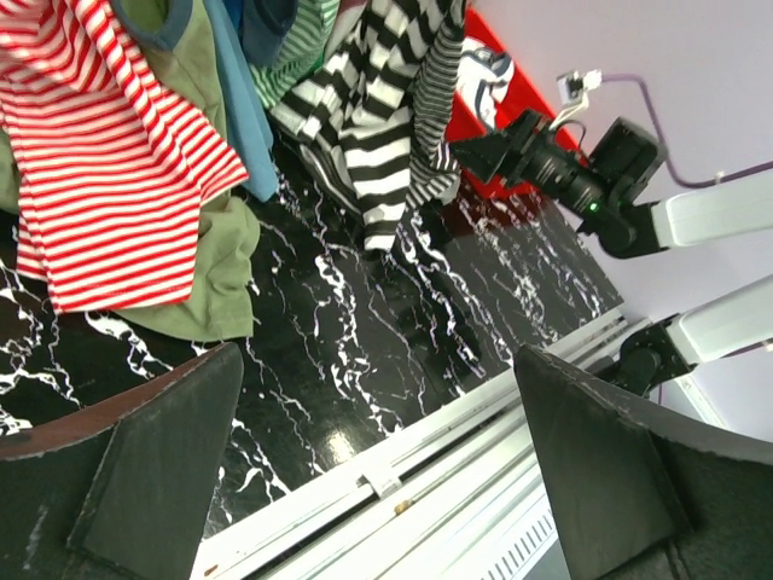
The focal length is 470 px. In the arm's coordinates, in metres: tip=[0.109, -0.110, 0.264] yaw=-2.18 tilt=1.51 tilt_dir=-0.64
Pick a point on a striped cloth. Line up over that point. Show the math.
Striped cloth: at (122, 162)
Going straight down, the gripper lands at: (196, 509)
Error right in the picture ≈ -0.124 m
Error up in the picture ≈ 0.209 m
Picture right, in the arm's axes = (cos(yaw), sin(yaw)) = (cos(-2.18), sin(-2.18)) = (-0.572, -0.820)
Picture up, in the arm's axes = (-sin(yaw), cos(yaw)) = (0.820, -0.572)
Move = error right * picture right + error up * picture up = -0.124 * (-0.572, -0.820) + 0.209 * (0.820, -0.572) = (0.242, -0.018) m
Goal = tip + move = (0.109, -0.110) + (0.242, -0.018) = (0.351, -0.128) m
Distance to move = sqrt(0.242^2 + (-0.018)^2) = 0.243 m
Lined up before the move (within 0.02 m)? 0.243 >= 0.02, so no
